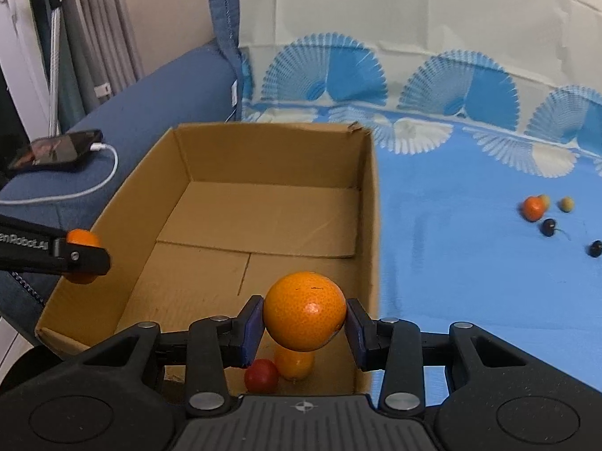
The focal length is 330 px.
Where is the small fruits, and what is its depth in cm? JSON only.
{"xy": [297, 364], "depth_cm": 27.2}
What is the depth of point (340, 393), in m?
0.28
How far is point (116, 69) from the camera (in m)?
0.84
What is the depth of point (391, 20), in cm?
55.9
